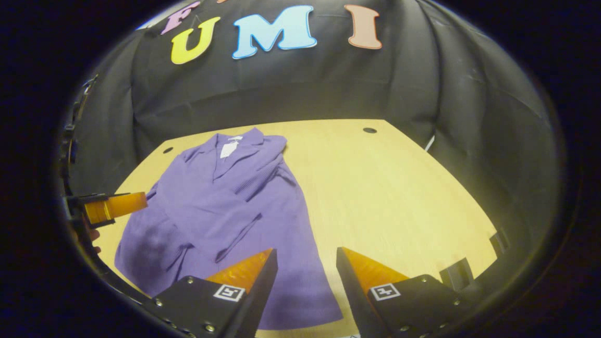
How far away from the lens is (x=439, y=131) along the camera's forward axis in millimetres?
583

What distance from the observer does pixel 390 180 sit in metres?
0.335

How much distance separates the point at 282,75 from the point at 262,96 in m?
0.128

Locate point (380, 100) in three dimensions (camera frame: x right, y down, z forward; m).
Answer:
(0.352, -0.354, 0.629)

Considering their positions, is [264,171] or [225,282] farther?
[264,171]

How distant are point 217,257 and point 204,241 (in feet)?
0.126

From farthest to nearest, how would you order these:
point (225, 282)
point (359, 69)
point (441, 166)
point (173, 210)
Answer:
point (359, 69), point (441, 166), point (173, 210), point (225, 282)

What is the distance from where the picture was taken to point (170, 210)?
0.268 meters

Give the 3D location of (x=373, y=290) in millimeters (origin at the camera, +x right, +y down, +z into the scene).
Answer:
(38, 73, 59)

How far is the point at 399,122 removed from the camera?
668 millimetres

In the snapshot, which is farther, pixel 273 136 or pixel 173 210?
pixel 273 136

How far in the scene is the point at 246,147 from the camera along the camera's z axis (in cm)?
47.8

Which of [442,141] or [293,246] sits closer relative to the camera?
[293,246]

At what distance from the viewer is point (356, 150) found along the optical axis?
455 mm

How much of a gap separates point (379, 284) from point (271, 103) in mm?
714

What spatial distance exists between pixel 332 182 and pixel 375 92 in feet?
1.813

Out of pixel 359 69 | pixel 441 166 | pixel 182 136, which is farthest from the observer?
pixel 182 136

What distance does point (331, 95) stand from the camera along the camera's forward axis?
625mm

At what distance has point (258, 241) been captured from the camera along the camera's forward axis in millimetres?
230

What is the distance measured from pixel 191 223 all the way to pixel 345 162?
373 mm

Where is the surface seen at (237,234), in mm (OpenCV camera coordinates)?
(-102, 118, 236)

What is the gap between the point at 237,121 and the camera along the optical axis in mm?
687

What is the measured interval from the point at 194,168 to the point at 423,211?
0.565 metres
